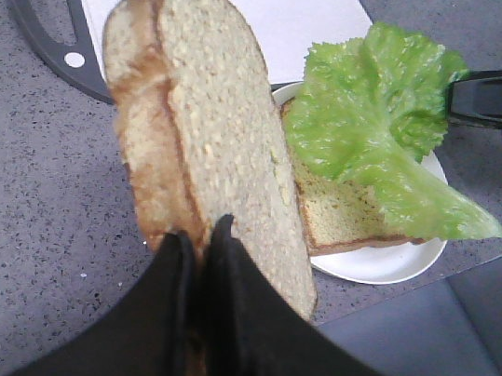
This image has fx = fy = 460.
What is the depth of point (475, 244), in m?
0.394
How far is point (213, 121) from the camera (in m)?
0.140
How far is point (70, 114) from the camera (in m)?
0.356
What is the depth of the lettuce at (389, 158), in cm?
31.8
